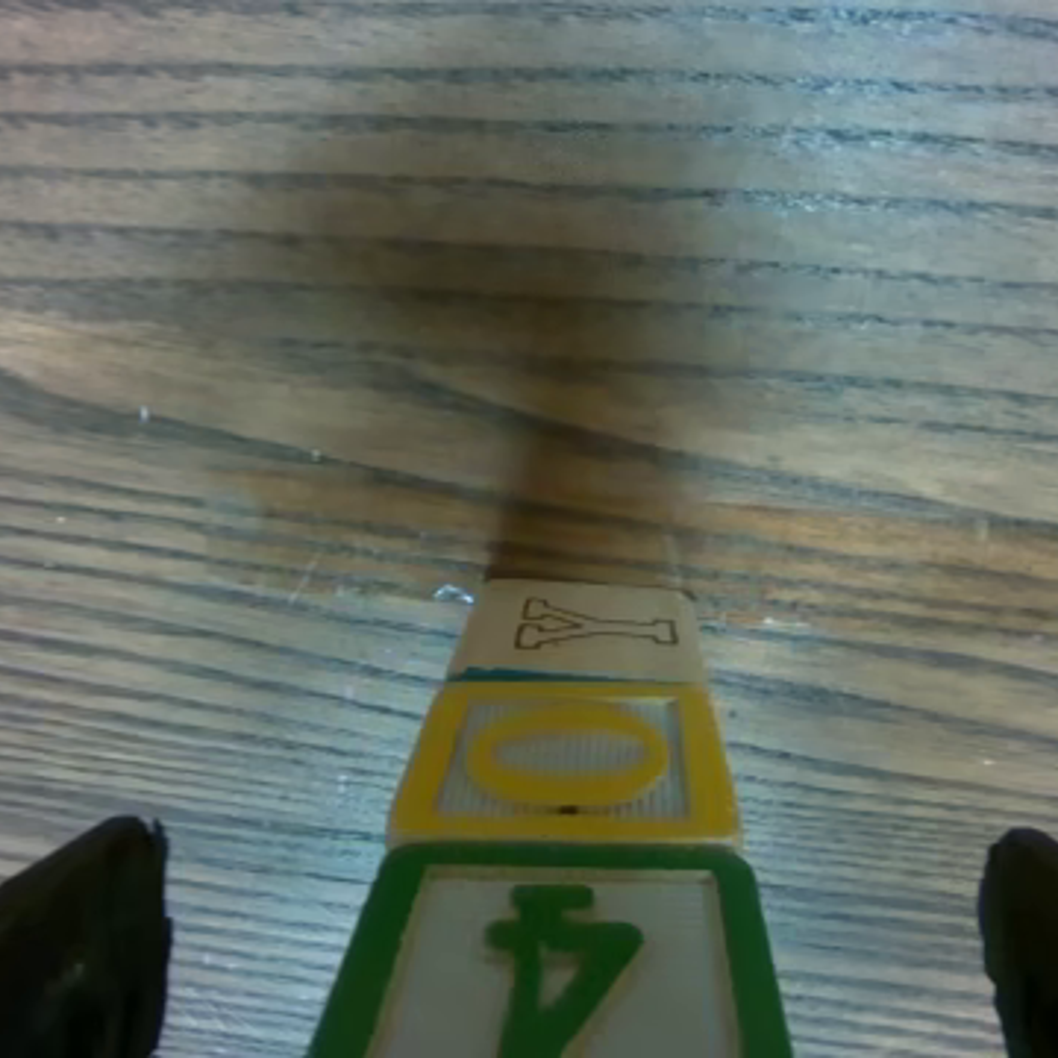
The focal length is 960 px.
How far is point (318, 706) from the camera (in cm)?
14.2
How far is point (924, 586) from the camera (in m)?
0.136
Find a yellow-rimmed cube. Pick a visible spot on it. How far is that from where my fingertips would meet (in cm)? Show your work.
Where the fingertips would meet: pixel (598, 875), depth ≈ 9.5 cm
Yellow-rimmed cube: pixel (553, 762), depth ≈ 9.1 cm
Forward = object depth - fingertip depth = 9.1 - 9.5 = -0.4 cm
Right of the fingertips ≈ -0.4 cm
Down from the fingertips ≈ -1.2 cm
Distance = sqrt(forward^2 + right^2 + down^2) = sqrt((-0.4)^2 + (-0.4)^2 + (-1.2)^2) = 1.3 cm
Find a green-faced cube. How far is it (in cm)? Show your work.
Location: (539, 950)
Opposite edges: (351, 950), (768, 950)
Size in pixels = 768 - 351 = 417 px
True size ≈ 3.0 cm
Distance from the camera = focal length * true size / size in pixels = 960 * 3.0 / 417 = 6.9 cm
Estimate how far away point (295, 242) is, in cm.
12.4
